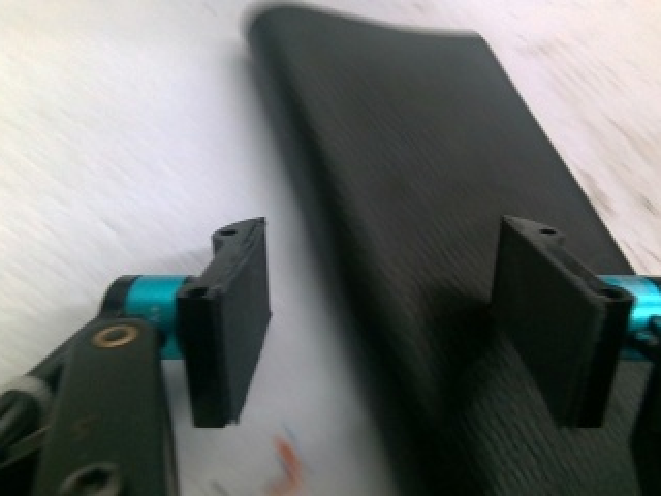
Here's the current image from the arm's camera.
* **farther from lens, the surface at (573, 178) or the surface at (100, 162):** The surface at (573, 178)
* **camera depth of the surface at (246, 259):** 8 centimetres
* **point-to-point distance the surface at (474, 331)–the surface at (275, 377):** 5 centimetres
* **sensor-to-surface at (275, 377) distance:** 10 centimetres
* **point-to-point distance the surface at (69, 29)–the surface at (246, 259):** 11 centimetres
